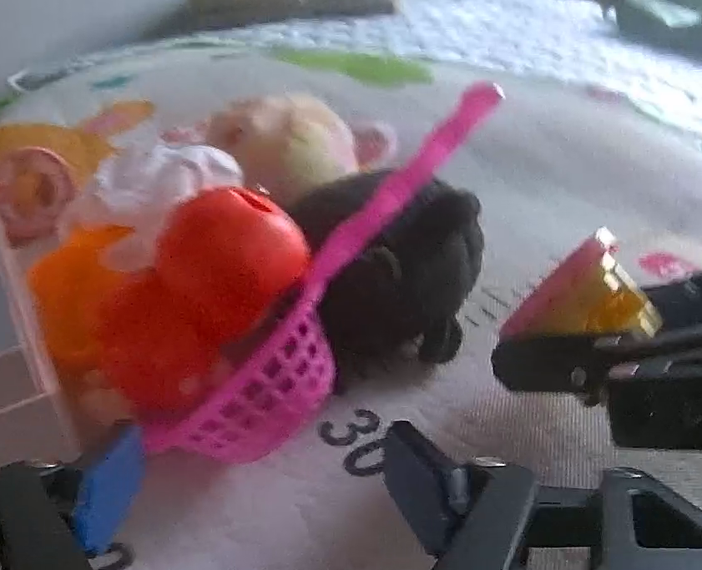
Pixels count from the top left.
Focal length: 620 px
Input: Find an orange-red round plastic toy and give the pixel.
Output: (x=226, y=266)
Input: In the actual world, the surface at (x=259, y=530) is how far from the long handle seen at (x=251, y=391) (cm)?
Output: ~4.7 cm
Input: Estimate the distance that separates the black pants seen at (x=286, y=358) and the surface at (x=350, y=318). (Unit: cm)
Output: not found
